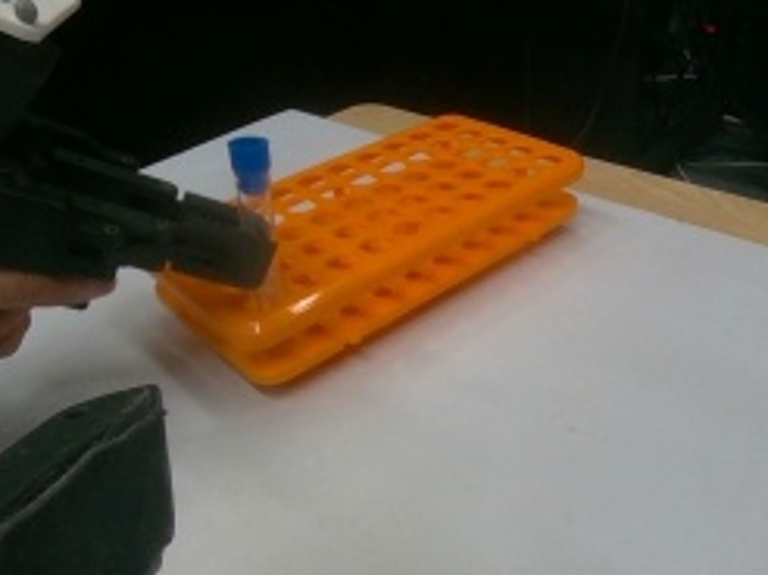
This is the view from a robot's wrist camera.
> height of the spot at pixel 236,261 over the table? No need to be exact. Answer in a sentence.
It's 8 cm up.
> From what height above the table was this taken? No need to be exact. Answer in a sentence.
The camera is at 22 cm.
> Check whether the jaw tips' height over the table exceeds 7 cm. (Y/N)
Y
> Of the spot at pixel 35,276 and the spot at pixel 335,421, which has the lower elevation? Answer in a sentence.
It's the spot at pixel 335,421.
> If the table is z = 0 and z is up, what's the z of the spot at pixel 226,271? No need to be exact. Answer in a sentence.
It's 7 cm up.
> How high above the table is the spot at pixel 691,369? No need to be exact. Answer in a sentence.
It's 0 cm up.
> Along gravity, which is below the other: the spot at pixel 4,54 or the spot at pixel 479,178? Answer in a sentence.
It's the spot at pixel 479,178.
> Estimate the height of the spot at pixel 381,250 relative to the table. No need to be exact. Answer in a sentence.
It's 4 cm up.
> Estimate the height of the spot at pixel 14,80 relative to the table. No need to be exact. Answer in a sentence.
Its height is 16 cm.
